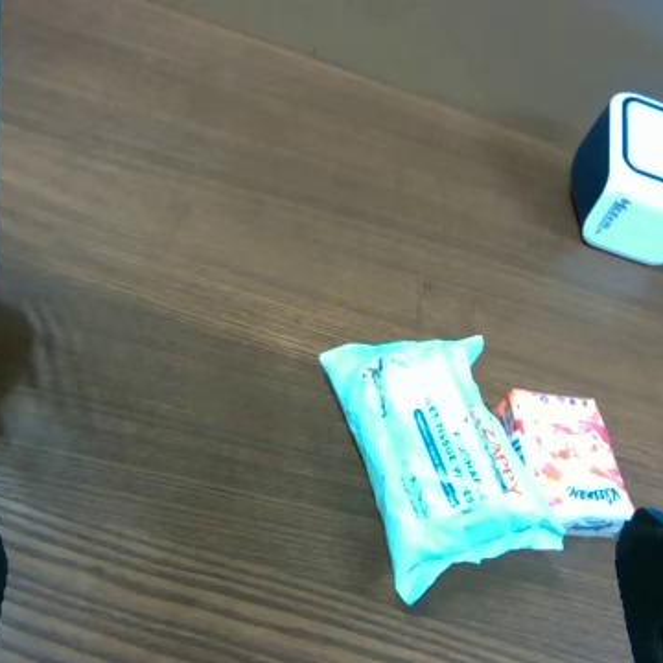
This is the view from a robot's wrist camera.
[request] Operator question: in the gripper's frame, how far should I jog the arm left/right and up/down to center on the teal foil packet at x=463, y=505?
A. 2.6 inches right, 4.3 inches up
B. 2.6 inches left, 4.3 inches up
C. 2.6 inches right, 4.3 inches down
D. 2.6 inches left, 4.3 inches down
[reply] C
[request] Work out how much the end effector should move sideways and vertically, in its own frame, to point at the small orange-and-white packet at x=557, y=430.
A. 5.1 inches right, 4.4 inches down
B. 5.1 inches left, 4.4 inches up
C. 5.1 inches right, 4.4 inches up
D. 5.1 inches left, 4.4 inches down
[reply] A
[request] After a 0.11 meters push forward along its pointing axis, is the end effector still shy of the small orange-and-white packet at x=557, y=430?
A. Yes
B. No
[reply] A
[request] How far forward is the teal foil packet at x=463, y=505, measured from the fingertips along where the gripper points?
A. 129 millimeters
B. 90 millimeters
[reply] A
